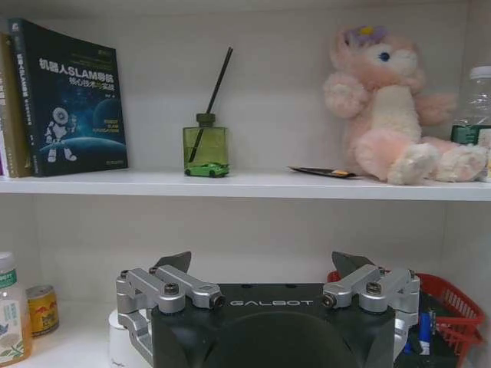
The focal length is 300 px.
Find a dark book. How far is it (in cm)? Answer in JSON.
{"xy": [71, 96], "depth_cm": 55.8}
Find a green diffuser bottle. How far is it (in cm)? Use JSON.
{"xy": [205, 145], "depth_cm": 62.5}
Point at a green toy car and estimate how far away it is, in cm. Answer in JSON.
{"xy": [208, 169], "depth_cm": 49.8}
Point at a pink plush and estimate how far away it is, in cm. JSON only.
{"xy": [387, 103], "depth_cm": 49.3}
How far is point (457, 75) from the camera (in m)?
0.588
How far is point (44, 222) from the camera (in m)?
0.735
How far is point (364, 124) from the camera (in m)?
0.493
